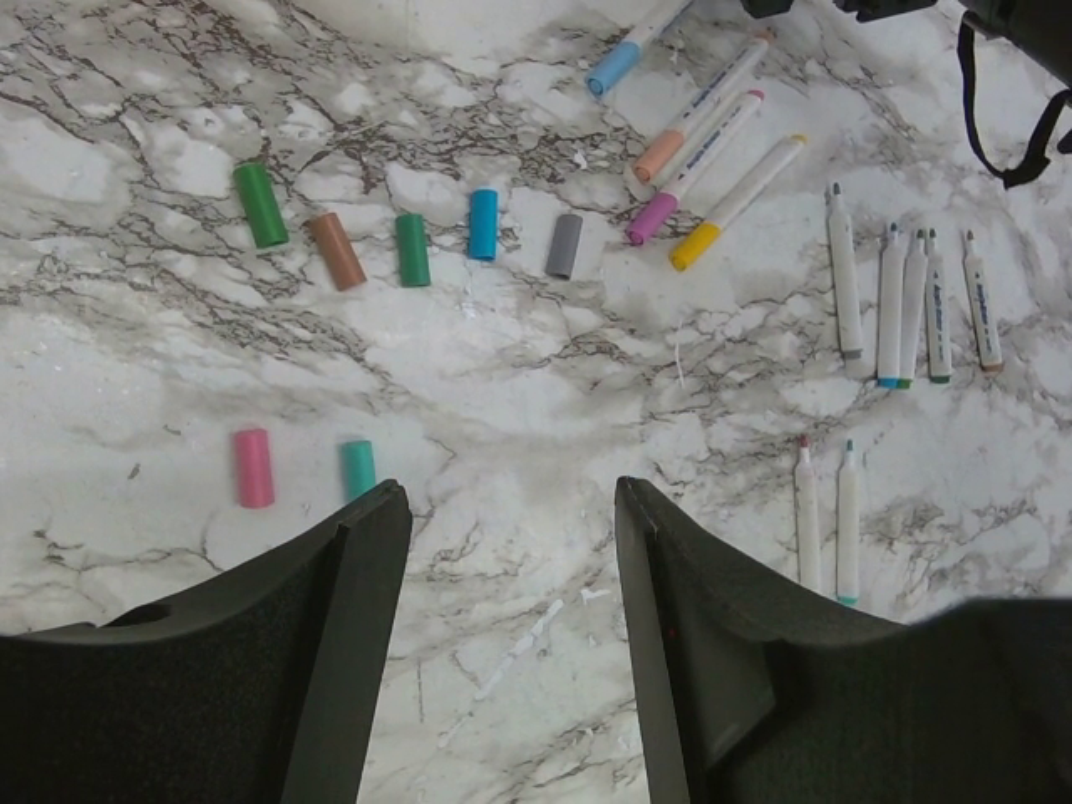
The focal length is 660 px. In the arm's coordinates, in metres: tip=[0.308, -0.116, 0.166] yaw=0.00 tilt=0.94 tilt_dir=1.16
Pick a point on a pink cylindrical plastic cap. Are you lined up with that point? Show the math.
Pink cylindrical plastic cap: pixel (252, 443)
Where the gripper would land if lowered vertically: (353, 443)
Error right in the image ≈ -0.040 m
Error up in the image ≈ 0.002 m
Image right, in the arm's axes = (cos(yaw), sin(yaw)) = (cos(0.00), sin(0.00)) = (1.000, 0.000)
Image up, in the arm's axes = (-sin(yaw), cos(yaw)) = (0.000, 1.000)
Move = error right * image right + error up * image up = -0.040 * (1.000, 0.000) + 0.002 * (0.000, 1.000) = (-0.040, 0.002) m
New position = tip + move = (0.308, -0.116) + (-0.040, 0.002) = (0.268, -0.114) m
Distance to move = sqrt((-0.040)^2 + 0.002^2) = 0.040 m
Lined up (within 0.02 m)? 0.040 >= 0.02, so no
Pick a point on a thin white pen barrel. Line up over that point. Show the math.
Thin white pen barrel: pixel (746, 108)
Where the gripper would land if lowered vertically: (353, 443)
Error right in the image ≈ 0.219 m
Error up in the image ≈ 0.179 m
Image right, in the arm's axes = (cos(yaw), sin(yaw)) = (cos(0.00), sin(0.00)) = (1.000, 0.000)
Image up, in the arm's axes = (-sin(yaw), cos(yaw)) = (0.000, 1.000)
Move = error right * image right + error up * image up = 0.219 * (1.000, 0.000) + 0.179 * (0.000, 1.000) = (0.219, 0.179) m
New position = tip + move = (0.308, -0.116) + (0.219, 0.179) = (0.527, 0.063) m
Distance to move = sqrt(0.219^2 + 0.179^2) = 0.283 m
Lined up before the move (within 0.02 m)? 0.283 >= 0.02, so no
